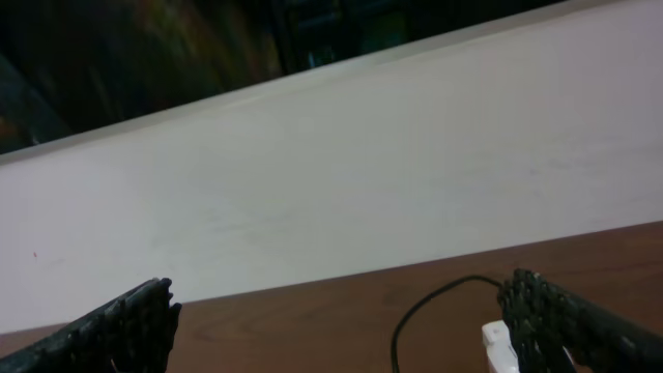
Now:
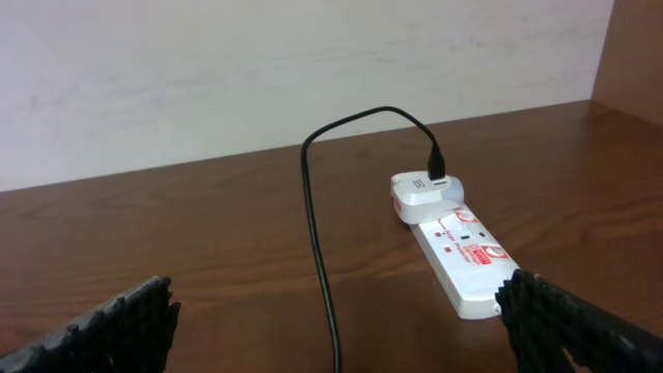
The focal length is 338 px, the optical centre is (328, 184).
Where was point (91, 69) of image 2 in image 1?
[200, 212]
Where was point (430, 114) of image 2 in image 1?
[519, 234]
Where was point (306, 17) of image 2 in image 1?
[383, 155]
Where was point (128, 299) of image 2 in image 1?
on the gripper
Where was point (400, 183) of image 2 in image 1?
[498, 348]
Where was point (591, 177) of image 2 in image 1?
out of view
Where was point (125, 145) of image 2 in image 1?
[222, 273]
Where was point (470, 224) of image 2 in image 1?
out of view
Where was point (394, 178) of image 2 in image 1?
[489, 334]
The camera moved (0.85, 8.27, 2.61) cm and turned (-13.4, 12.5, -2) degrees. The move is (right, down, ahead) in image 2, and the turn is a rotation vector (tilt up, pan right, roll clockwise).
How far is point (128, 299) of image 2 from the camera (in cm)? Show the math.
Match in image 1: it moves with the camera, so can't triangulate
Estimated depth ≈ 7.9 cm
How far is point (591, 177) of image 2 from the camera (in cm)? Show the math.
Match in image 1: out of view, so can't triangulate
Estimated depth ≈ 42.8 cm
